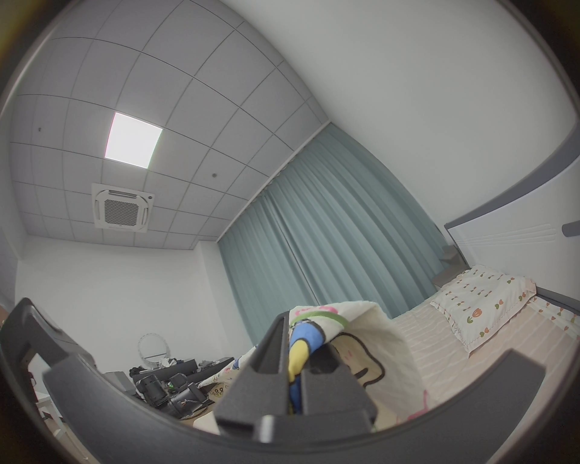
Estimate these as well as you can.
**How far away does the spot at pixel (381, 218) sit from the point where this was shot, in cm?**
around 158.4 cm

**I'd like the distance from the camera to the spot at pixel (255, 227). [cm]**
around 274.2 cm

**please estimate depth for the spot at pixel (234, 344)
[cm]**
around 229.7 cm

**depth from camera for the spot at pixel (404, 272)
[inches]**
around 54.7 in

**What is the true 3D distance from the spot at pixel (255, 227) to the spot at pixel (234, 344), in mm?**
around 2135 mm

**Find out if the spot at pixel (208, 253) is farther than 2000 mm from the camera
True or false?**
true

